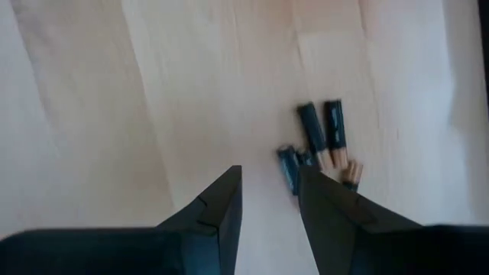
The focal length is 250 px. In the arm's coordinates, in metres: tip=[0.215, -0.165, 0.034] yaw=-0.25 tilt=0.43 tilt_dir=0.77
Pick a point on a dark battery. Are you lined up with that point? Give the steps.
Dark battery: pixel (286, 152)
Where the gripper would land: (245, 167)
Error right in the picture ≈ 0.023 m
Error up in the picture ≈ 0.010 m
Picture right, in the arm's axes = (cos(yaw), sin(yaw)) = (cos(-0.25), sin(-0.25)) = (0.969, -0.247)
Picture up, in the arm's axes = (-sin(yaw), cos(yaw)) = (0.247, 0.969)
Move = error right * picture right + error up * picture up = 0.023 * (0.969, -0.247) + 0.010 * (0.247, 0.969) = (0.025, 0.004) m
Target = tip + move = (0.215, -0.165) + (0.025, 0.004) = (0.240, -0.161) m
Length of the move = sqrt(0.025^2 + 0.004^2) = 0.025 m
Lined up (within 0.02 m)? 0.025 >= 0.02, so no
